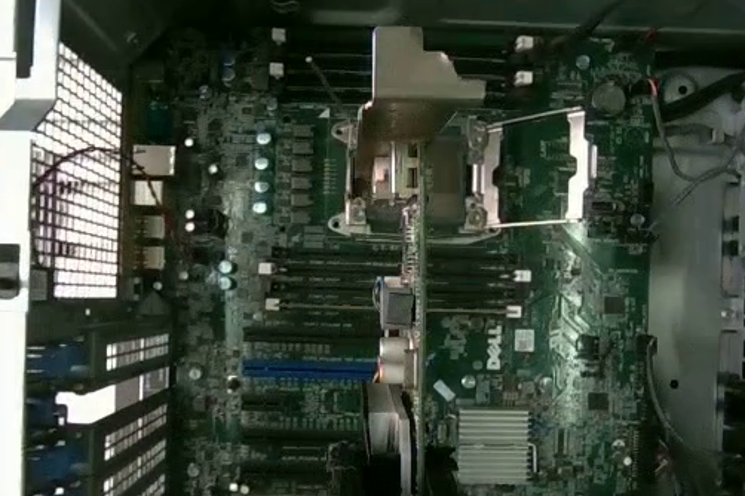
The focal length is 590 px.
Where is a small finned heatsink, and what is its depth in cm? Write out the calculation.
Location: (494, 443)
Edge pixels: (492, 409), (492, 486)
Span in pixels = 486 - 409 = 77 px
Real span ≈ 4.5 cm
Distance from the camera = focal length × real span / span in pixels = 590 × 4.5 / 77 = 34.5 cm
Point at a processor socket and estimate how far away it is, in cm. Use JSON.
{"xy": [445, 187], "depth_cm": 34.4}
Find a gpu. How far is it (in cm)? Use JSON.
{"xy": [389, 422], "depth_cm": 14.6}
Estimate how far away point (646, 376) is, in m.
0.34
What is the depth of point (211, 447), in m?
0.35
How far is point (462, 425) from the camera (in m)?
0.34
